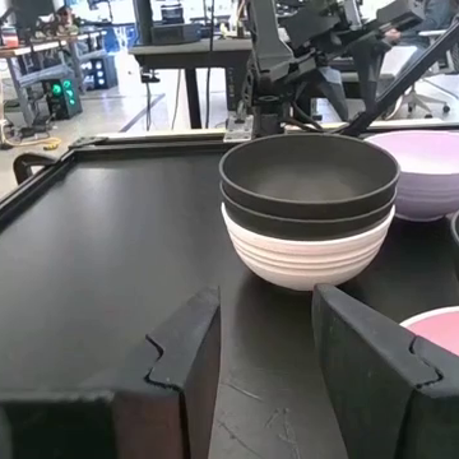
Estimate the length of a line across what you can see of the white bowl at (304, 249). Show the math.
Physical size ~ 11.5 cm
Edge pixels: (233, 245), (377, 251)
Apparent size = sqrt((377 - 233)**2 + (251 - 245)**2) = 144 px
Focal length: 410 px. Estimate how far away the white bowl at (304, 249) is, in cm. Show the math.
Distance from the camera = focal length * physical size / apparent size = 410 * 11.5 / 144 = 32.7 cm
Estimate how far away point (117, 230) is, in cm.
50.8
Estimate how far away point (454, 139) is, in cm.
50.0
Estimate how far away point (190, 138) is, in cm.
79.7
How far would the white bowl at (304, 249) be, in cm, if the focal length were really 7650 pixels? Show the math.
Distance from the camera = focal length * physical size / apparent size = 7650 * 11.5 / 144 = 610.9 cm
